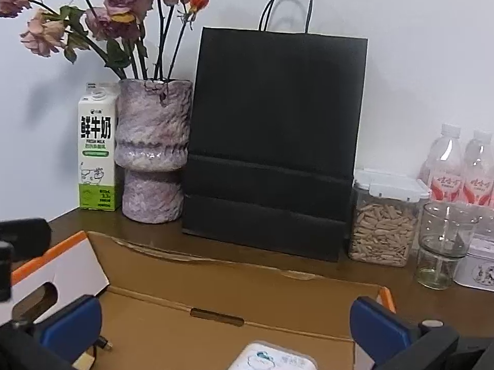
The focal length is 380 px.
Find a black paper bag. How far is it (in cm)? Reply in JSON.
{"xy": [276, 102], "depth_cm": 53.2}
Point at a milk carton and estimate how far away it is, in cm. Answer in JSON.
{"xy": [99, 177], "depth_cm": 67.1}
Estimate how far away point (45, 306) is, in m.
0.336
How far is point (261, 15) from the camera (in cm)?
54.8
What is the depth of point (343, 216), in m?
0.538
